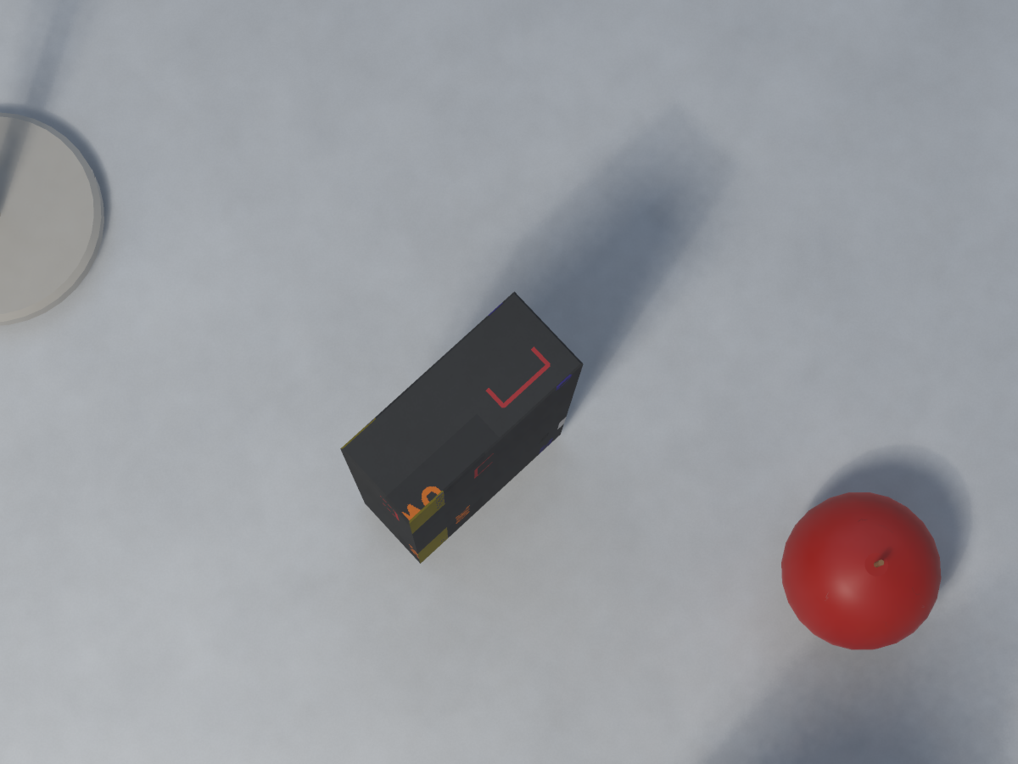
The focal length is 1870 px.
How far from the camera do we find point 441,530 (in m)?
0.844

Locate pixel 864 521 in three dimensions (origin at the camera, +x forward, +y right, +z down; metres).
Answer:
(0.846, 0.161, 0.063)

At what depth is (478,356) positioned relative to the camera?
2.411ft

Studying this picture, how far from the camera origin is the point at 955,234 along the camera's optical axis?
3.072ft

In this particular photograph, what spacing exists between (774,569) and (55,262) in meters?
0.378

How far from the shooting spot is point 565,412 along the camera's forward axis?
33.06 inches

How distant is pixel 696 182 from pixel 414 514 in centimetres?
29.3

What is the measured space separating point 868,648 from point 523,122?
1.013 feet

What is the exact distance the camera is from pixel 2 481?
0.903m

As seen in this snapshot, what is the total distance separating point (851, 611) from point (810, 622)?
0.081 ft

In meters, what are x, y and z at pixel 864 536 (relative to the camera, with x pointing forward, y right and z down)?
(0.842, 0.160, 0.070)

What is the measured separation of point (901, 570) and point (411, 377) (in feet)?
0.826

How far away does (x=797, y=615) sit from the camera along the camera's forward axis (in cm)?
86.9

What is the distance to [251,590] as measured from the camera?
89.7 cm

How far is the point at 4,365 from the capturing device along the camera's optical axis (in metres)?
0.914

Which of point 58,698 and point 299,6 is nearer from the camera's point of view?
point 58,698

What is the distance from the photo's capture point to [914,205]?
3.080 feet

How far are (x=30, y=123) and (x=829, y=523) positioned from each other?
1.417ft

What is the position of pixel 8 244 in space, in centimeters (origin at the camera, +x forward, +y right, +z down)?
(91.0, -24.3, -6.7)
